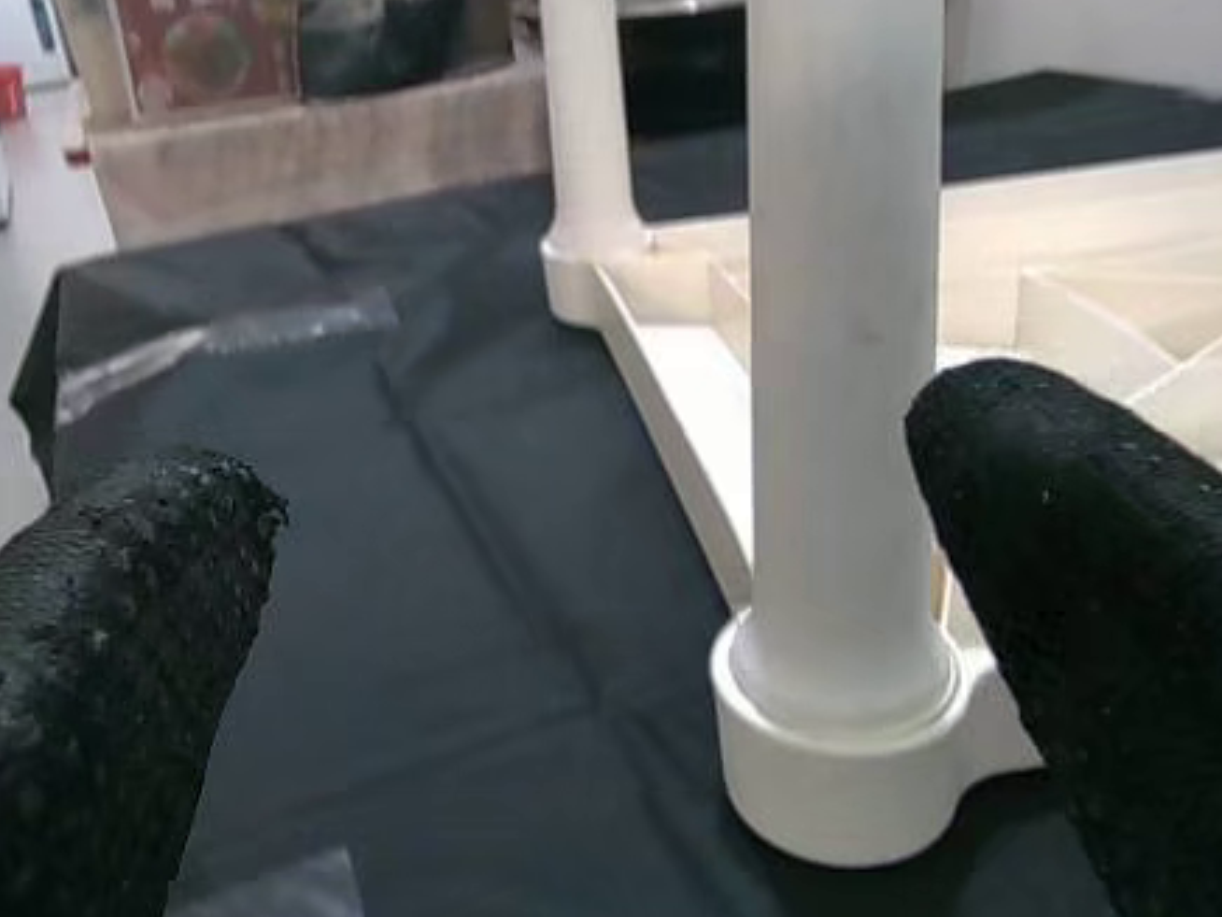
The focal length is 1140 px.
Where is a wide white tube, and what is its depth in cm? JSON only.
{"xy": [842, 654], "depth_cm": 23.1}
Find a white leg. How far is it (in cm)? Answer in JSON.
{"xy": [598, 225], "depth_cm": 52.6}
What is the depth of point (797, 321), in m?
0.20
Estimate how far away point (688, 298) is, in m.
0.51
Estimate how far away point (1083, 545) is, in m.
0.08
